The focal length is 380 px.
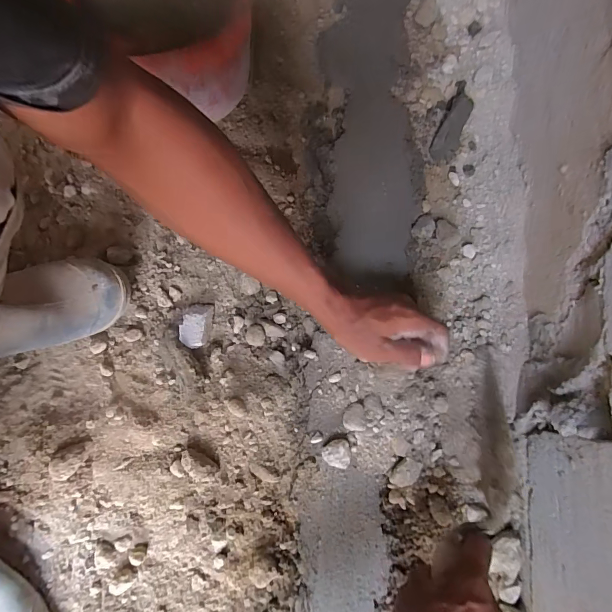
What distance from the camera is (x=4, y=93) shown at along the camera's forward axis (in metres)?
0.165

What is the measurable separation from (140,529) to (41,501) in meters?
0.116

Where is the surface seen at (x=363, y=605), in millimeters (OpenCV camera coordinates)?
(60, 308, 394)

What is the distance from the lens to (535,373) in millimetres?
425

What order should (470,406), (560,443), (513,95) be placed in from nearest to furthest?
(560,443)
(470,406)
(513,95)

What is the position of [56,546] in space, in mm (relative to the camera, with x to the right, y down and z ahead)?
(-276, 266, 425)

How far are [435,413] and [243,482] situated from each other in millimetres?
238

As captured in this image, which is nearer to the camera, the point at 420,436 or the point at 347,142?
the point at 420,436

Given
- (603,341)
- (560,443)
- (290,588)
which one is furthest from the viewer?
(290,588)

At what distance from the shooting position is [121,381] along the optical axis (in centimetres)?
46.8

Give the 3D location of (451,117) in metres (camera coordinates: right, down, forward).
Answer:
(0.197, -0.256, 0.513)

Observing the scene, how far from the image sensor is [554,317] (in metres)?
0.404

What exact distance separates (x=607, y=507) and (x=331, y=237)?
14.86 inches

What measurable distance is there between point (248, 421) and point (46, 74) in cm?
37.0

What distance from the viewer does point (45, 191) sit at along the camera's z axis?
530mm

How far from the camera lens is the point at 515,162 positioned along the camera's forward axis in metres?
0.493

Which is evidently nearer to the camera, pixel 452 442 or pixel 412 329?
pixel 412 329

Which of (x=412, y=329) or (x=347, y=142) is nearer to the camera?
(x=412, y=329)

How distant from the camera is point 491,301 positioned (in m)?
0.474

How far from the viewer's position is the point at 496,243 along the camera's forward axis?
480 mm

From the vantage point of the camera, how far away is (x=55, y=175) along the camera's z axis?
526 mm

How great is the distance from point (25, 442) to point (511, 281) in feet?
1.986

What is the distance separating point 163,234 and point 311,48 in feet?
1.200
